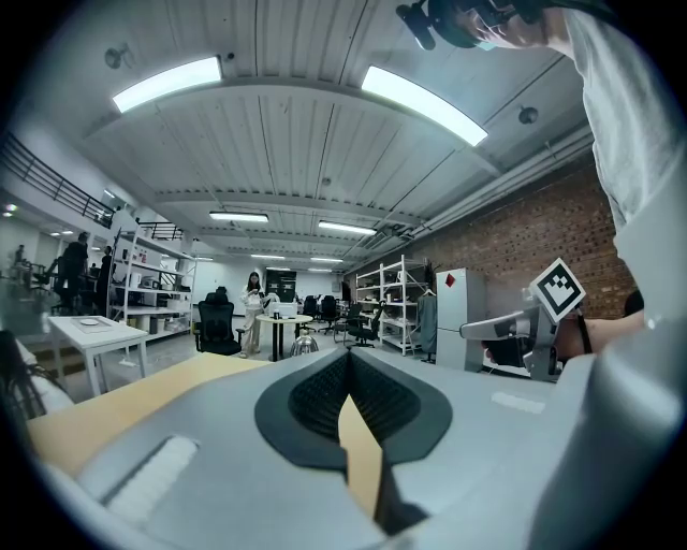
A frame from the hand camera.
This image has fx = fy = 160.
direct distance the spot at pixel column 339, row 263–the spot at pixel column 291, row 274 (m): 1.6
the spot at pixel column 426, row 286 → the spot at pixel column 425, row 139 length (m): 2.5
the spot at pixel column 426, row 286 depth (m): 3.0
